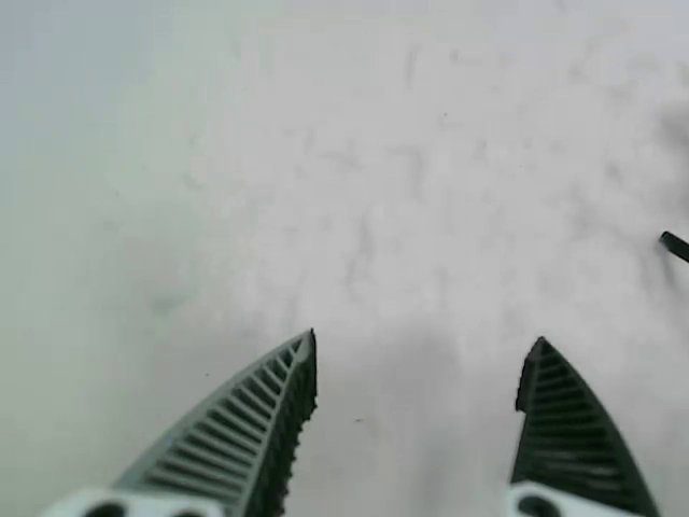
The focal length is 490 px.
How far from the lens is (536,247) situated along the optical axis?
15.3 cm

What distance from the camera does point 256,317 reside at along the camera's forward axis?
16.5 centimetres

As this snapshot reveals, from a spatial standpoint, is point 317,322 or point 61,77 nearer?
point 317,322

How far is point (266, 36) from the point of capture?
8.02 inches

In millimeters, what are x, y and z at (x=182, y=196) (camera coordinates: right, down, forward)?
(-58, -22, 188)

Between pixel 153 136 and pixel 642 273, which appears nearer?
pixel 642 273

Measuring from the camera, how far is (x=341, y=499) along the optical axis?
143mm

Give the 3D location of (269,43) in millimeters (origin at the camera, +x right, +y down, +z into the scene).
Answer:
(-26, -86, 203)

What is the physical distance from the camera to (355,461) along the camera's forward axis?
14.5cm

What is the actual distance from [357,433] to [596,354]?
0.073 m

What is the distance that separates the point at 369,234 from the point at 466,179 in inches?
1.47

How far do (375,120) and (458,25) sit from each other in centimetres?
4.8

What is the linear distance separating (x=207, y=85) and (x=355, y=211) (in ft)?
0.288

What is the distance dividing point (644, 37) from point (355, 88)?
100 millimetres

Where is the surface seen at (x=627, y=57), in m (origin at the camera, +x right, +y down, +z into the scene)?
(0.099, -0.066, 0.165)

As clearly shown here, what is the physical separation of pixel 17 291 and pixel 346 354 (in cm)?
13.2

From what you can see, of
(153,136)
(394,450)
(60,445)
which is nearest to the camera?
(394,450)

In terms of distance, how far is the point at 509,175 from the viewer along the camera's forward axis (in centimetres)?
16.2

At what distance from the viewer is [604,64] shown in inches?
6.55

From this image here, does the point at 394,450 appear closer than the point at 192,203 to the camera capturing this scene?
Yes

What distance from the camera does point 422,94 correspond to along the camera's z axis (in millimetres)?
178

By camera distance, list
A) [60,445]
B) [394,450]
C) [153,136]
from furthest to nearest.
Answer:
[153,136] → [60,445] → [394,450]

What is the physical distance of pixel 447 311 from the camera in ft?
0.502
